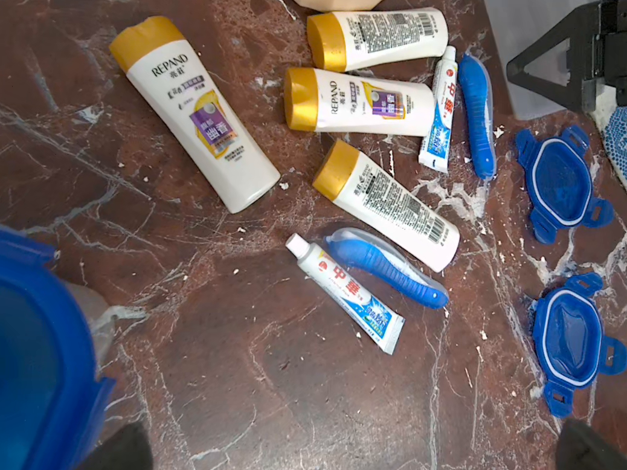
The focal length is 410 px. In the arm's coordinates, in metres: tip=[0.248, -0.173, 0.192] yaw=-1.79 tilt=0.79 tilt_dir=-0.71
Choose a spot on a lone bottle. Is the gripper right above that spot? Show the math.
Lone bottle: pixel (193, 113)
Spot straight below the gripper: (224, 358)
Error right in the picture ≈ -0.030 m
Error up in the picture ≈ 0.137 m
Picture right, in the arm's axes = (cos(yaw), sin(yaw)) = (cos(-1.79), sin(-1.79)) = (-0.217, -0.976)
Picture up, in the arm's axes = (-sin(yaw), cos(yaw)) = (0.976, -0.217)
Move = error right × picture right + error up × picture up = -0.030 × (-0.217, -0.976) + 0.137 × (0.976, -0.217) = (0.140, 0.000) m
Goal = tip + move = (0.248, -0.173) + (0.140, 0.000) = (0.388, -0.173) m
Distance to move = √(0.140² + 0.000²) = 0.140 m
Lined up (within 0.02 m)? 0.140 ≥ 0.02, so no
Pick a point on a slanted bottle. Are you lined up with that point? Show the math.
Slanted bottle: pixel (391, 208)
Spot straight below the gripper: (224, 358)
Error right in the picture ≈ 0.106 m
Error up in the picture ≈ 0.095 m
Picture right, in the arm's axes = (cos(yaw), sin(yaw)) = (cos(-1.79), sin(-1.79)) = (-0.217, -0.976)
Picture up, in the arm's axes = (-sin(yaw), cos(yaw)) = (0.976, -0.217)
Move = error right × picture right + error up × picture up = 0.106 × (-0.217, -0.976) + 0.095 × (0.976, -0.217) = (0.070, -0.124) m
Goal = tip + move = (0.248, -0.173) + (0.070, -0.124) = (0.318, -0.297) m
Distance to move = √(0.070² + (-0.124)²) = 0.142 m
Lined up (within 0.02 m)? 0.142 ≥ 0.02, so no
